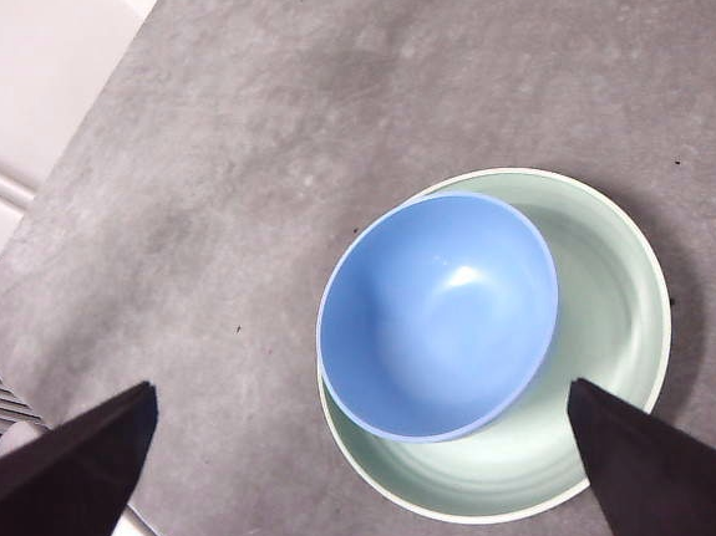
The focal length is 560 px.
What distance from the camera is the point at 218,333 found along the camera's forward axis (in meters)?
0.452

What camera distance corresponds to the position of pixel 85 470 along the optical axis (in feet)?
0.320

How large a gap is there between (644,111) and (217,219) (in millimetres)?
356

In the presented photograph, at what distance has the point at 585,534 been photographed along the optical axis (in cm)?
26.2

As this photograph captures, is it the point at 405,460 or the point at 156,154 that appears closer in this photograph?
the point at 405,460

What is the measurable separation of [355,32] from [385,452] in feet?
1.249

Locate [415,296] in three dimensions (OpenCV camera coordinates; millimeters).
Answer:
(36, 18, 352)

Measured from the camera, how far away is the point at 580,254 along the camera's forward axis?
1.045 ft

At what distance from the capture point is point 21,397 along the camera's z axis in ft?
1.878

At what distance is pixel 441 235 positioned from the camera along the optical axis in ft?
1.096

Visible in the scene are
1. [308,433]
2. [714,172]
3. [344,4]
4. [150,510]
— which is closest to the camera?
[714,172]

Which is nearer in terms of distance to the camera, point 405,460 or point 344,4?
point 405,460

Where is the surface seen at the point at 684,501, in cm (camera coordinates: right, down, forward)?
(4.9, 3.5, 8.5)

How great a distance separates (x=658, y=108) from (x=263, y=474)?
1.093 ft

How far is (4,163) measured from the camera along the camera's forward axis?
126.5cm

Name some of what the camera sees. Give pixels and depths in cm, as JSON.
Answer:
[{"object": "blue bowl", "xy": [438, 315], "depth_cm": 34.6}, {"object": "green plate", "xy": [608, 302], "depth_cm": 29.9}]

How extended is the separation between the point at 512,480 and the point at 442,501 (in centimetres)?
3.7

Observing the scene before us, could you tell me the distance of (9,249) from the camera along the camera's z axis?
2.425ft
